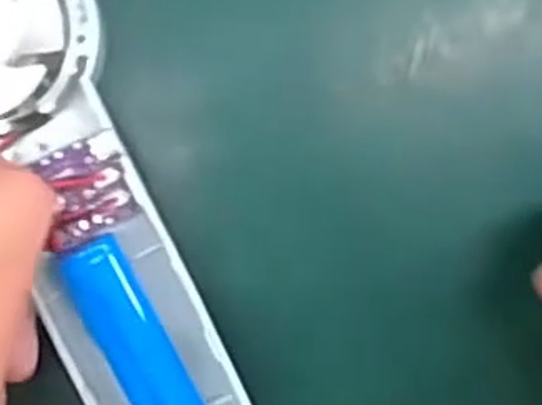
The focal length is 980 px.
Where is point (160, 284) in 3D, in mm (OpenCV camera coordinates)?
(-31, 23, 279)

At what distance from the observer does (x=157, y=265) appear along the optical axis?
0.912ft

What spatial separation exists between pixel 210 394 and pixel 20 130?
0.093 m

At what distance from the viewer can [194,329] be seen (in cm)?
28.0

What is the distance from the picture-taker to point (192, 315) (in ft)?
0.917

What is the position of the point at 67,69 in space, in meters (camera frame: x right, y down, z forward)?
(-0.056, -0.037, 0.269)

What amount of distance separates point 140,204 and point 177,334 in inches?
1.55

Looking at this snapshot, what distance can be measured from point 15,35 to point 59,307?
77 mm

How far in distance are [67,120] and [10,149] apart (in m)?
0.018

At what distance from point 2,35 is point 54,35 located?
1.3cm

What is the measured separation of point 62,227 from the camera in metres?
0.272

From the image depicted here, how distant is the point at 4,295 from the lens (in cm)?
23.8

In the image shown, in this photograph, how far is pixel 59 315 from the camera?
0.906 feet

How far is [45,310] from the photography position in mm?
275

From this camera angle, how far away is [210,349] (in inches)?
10.94

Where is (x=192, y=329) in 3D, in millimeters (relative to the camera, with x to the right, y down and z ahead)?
(-23, 36, 281)

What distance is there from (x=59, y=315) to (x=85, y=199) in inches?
1.35

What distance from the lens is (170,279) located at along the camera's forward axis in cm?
28.0
